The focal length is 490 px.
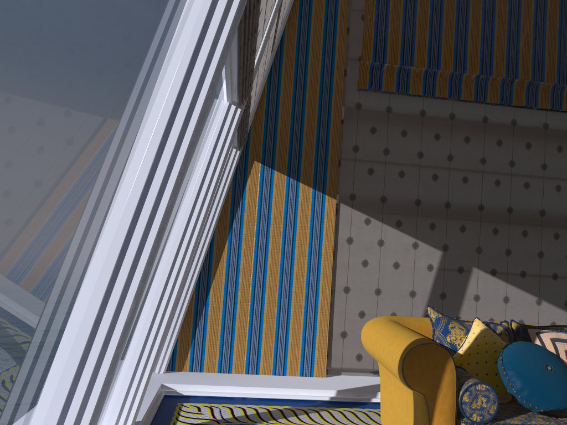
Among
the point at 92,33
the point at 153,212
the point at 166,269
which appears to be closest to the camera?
the point at 153,212

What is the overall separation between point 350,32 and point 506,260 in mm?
2763

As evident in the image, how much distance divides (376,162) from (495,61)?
1.56 metres

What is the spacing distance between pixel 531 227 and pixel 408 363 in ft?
10.1

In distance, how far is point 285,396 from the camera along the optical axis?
4.15m

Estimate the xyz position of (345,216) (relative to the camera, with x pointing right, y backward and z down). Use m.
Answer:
(0.50, -4.77, -0.02)

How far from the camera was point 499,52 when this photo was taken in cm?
489

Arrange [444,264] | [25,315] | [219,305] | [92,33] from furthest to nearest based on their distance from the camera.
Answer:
[92,33] → [25,315] → [444,264] → [219,305]

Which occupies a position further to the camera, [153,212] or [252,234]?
[252,234]

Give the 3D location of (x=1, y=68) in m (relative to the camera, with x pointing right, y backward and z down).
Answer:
(-12.24, -20.53, -6.23)

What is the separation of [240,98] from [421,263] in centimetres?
272

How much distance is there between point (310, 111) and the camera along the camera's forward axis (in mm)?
4758

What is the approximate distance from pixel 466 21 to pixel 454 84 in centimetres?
63

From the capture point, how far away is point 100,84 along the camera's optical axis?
21858mm

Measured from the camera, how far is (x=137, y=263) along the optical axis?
1567 mm

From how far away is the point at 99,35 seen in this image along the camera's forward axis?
2214 centimetres

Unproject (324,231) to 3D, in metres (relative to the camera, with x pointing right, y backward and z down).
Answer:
(0.29, -4.71, 0.13)

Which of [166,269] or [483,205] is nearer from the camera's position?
[166,269]

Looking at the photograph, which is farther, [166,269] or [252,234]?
[252,234]

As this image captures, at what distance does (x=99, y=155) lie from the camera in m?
21.3

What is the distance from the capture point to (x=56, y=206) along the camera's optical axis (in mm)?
20738

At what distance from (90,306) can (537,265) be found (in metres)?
4.64

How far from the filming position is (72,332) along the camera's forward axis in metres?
5.18
